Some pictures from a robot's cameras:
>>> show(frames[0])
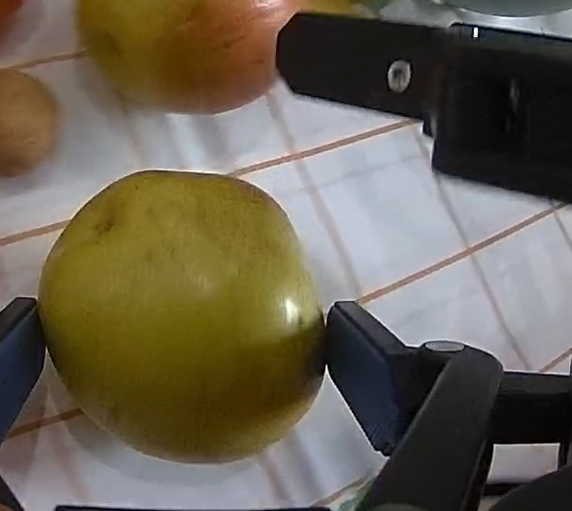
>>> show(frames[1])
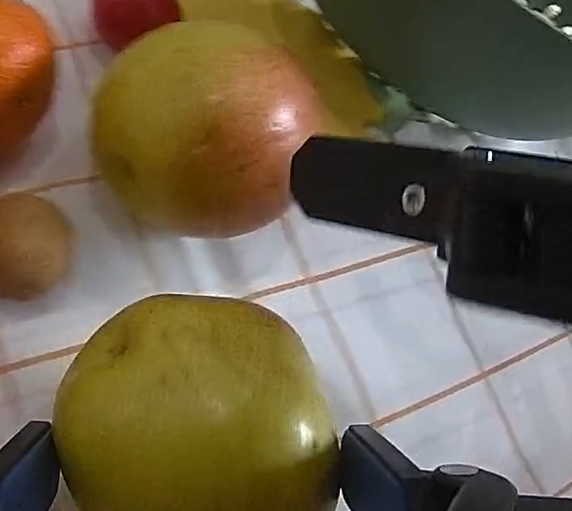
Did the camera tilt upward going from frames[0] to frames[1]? yes
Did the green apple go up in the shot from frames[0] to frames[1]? no
